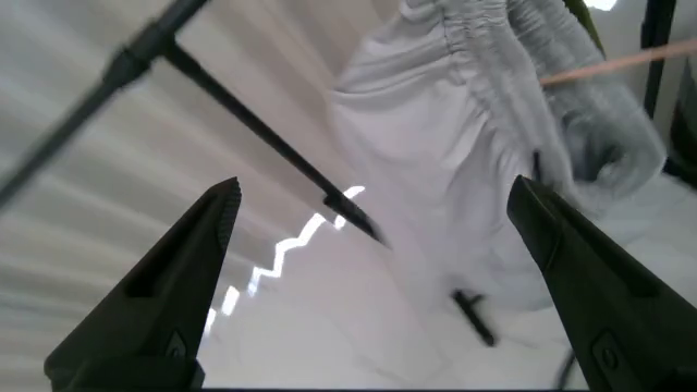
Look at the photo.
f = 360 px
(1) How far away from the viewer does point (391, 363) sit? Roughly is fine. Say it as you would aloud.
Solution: One hundred twenty-two centimetres
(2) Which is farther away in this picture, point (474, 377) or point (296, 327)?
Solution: Point (296, 327)
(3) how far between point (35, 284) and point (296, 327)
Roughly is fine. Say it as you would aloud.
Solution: Ninety-four centimetres
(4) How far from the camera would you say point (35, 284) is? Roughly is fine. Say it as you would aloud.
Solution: One hundred twenty-one centimetres
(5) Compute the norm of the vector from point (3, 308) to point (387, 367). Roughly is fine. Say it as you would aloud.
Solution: One hundred thirty-four centimetres
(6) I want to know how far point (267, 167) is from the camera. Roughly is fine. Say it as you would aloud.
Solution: One hundred thirty-four centimetres
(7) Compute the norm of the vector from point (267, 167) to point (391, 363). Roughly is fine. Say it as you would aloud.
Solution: Eighty-three centimetres
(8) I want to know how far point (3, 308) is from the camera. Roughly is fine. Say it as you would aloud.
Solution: One hundred twenty centimetres
